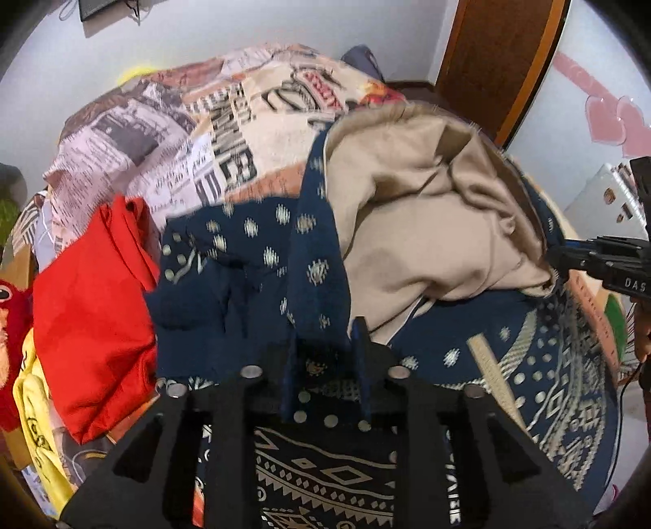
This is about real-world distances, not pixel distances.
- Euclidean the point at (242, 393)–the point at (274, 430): 0.087 m
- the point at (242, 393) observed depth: 0.064 m
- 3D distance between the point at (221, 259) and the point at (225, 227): 0.023 m
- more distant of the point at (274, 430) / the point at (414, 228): the point at (414, 228)
